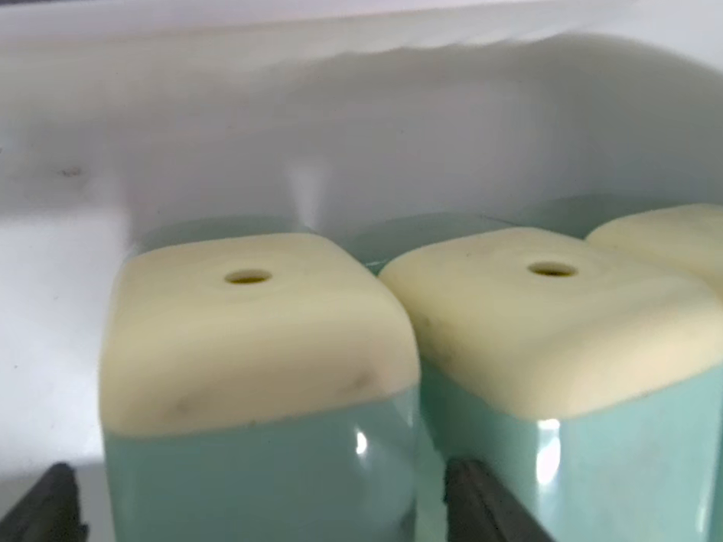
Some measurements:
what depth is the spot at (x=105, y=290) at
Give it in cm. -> Maybe 13.8cm.
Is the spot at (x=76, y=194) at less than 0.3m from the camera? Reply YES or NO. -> YES
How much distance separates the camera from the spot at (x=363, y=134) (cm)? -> I'd say 15.7cm.
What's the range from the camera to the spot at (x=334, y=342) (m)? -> It's about 0.084m away.
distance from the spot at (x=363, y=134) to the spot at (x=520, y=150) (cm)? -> The distance is about 5.4cm.
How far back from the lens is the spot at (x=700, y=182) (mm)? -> Roughly 172mm from the viewpoint.
